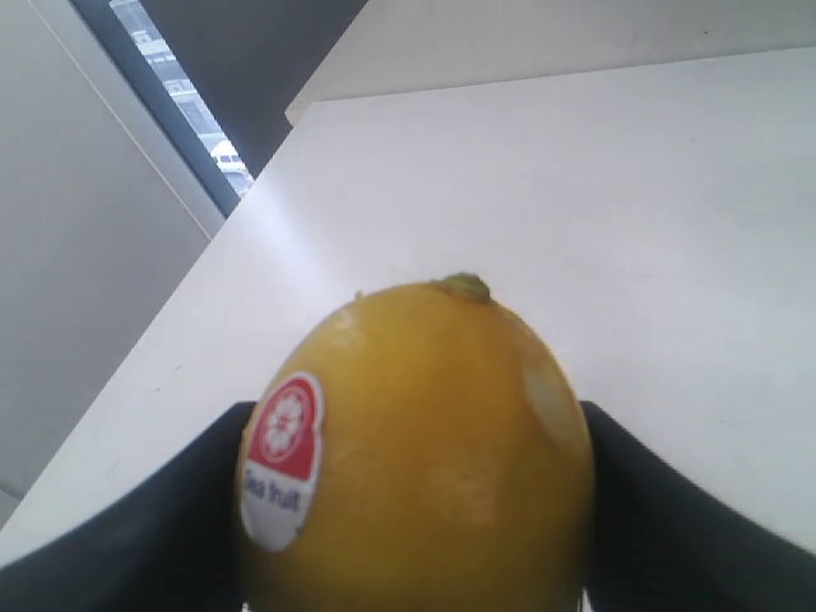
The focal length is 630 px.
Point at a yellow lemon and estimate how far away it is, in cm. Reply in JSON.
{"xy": [415, 477], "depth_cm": 7.9}
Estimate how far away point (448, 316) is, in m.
0.10
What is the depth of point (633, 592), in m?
0.08
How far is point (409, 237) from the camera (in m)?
0.60
